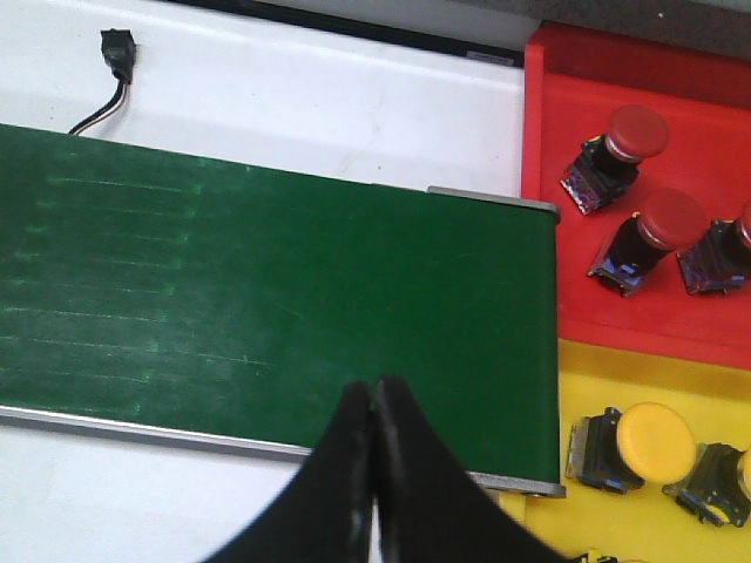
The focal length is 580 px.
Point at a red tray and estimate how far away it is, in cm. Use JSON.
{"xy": [584, 73], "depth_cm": 46.2}
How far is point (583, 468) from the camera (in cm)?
32.4
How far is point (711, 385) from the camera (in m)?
0.362
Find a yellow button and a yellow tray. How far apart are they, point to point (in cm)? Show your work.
Yellow button: pixel (655, 439), depth ≈ 27.9 cm
Yellow tray: pixel (640, 524), depth ≈ 33.5 cm
Offset in the image plane ≈ 6.8 cm
Depth offset = 33.5 − 27.9 = 5.6 cm
Distance = √(offset in the image plane² + depth offset²) = √(6.8² + 5.6²) = 8.8 cm
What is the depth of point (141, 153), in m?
0.322
